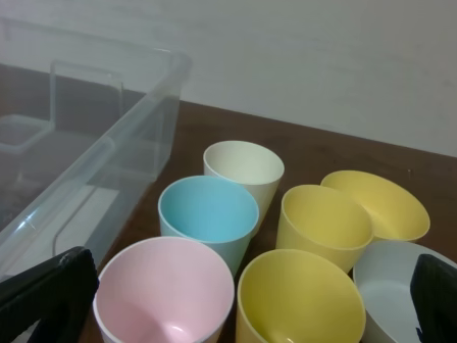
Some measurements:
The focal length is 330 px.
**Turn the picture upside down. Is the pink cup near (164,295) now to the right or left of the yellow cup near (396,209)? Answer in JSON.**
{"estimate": "right"}

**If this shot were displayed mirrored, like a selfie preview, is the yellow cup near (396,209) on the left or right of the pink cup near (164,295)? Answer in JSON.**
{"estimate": "left"}

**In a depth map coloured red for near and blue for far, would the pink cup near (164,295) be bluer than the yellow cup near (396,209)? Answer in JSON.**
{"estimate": "no"}

